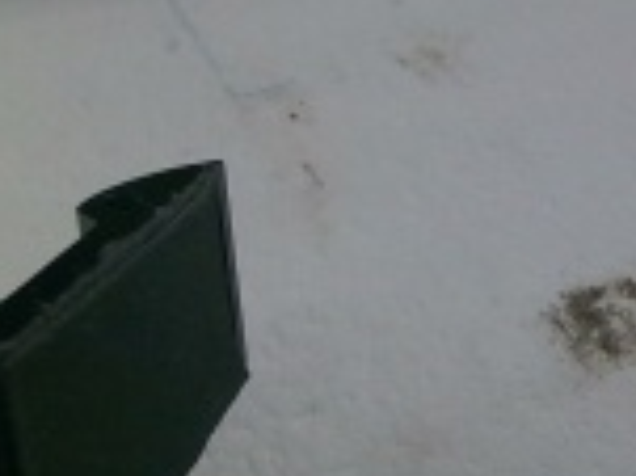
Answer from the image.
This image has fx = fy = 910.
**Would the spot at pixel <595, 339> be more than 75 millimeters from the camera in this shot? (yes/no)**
yes

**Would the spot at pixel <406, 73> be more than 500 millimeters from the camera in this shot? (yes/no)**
no

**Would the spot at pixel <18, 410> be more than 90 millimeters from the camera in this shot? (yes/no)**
no

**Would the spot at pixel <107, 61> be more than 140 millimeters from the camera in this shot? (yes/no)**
yes

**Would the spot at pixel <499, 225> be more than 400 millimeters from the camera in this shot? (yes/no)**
no

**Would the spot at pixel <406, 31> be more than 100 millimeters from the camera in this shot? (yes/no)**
yes

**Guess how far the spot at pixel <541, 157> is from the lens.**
185 millimeters

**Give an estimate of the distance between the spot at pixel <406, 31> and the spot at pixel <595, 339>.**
85 millimeters

